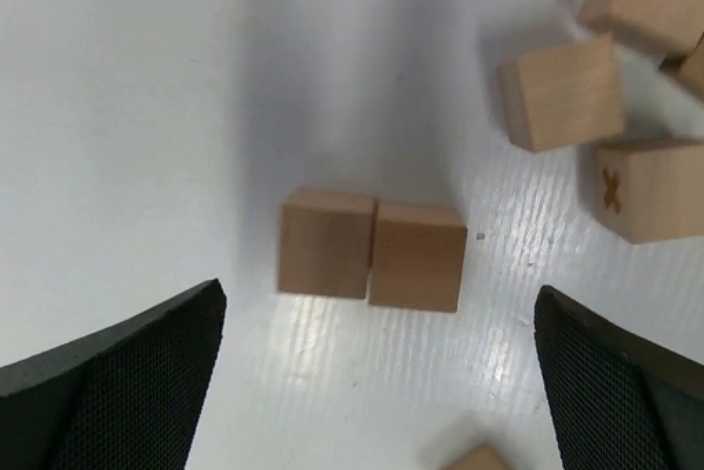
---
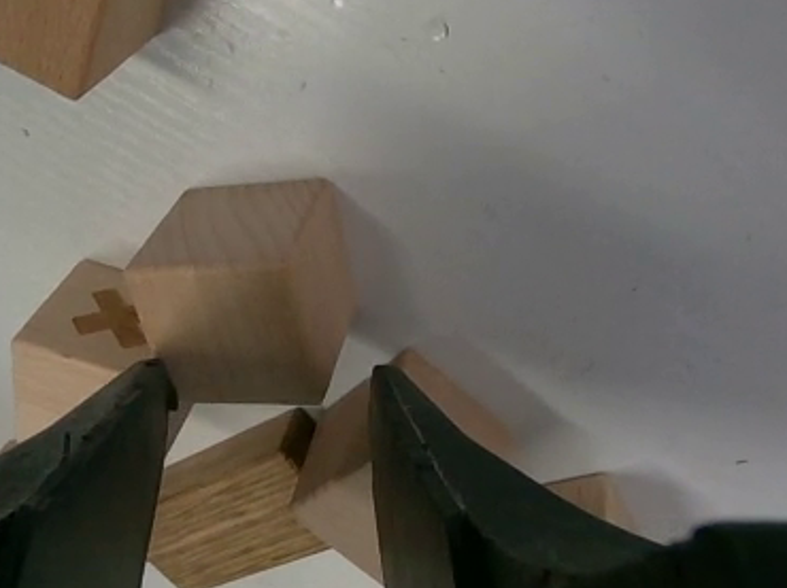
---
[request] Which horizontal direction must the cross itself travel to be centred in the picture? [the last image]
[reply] right
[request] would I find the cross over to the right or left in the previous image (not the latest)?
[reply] right
